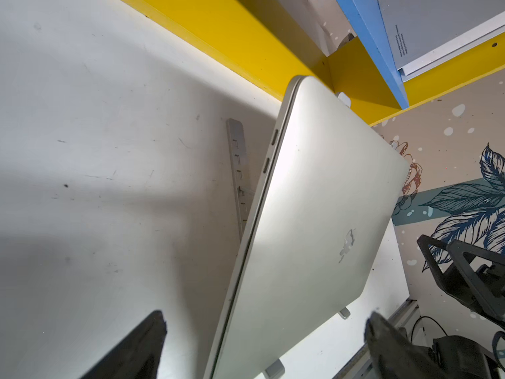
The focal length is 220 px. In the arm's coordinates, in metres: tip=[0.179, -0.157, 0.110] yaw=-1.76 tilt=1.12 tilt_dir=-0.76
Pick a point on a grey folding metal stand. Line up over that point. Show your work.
Grey folding metal stand: pixel (238, 179)
Spot straight below the gripper: (159, 310)
Gap right in the picture ≈ 0.062 m
Gap up in the picture ≈ 0.117 m
Picture right, in the arm's axes = (cos(yaw), sin(yaw)) = (cos(-1.76), sin(-1.76)) = (-0.188, -0.982)
Picture up, in the arm's axes = (-sin(yaw), cos(yaw)) = (0.982, -0.188)
Move = gap right × picture right + gap up × picture up = 0.062 × (-0.188, -0.982) + 0.117 × (0.982, -0.188) = (0.103, -0.083) m
New position = tip + move = (0.179, -0.157) + (0.103, -0.083) = (0.282, -0.240) m
Distance to move = √(0.103² + (-0.083)²) = 0.132 m
Lined up to begin with (within 0.02 m)? 0.132 ≥ 0.02, so no
